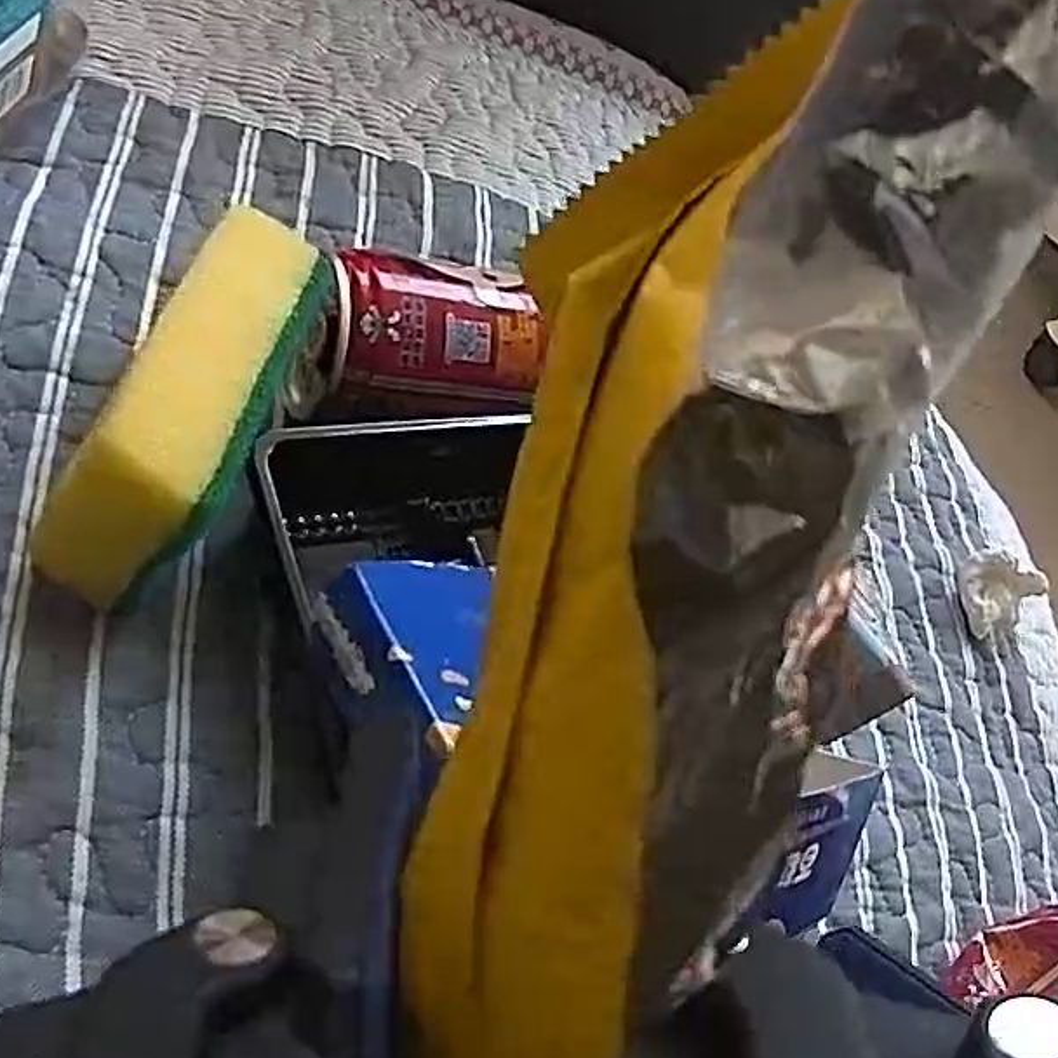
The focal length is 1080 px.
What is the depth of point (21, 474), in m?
0.25
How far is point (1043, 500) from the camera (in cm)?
106.0
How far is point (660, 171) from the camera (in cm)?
8.2
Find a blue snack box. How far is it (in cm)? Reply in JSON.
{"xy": [397, 627], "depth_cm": 20.8}
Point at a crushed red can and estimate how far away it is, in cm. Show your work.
Location: (408, 336)
Edges: (414, 256), (414, 411)
Span in pixels = 411 - 256 = 155 px
Physical span ~ 4.2 cm
Distance from the camera = focal length * physical span / span in pixels = 1080 * 4.2 / 155 = 29.3 cm
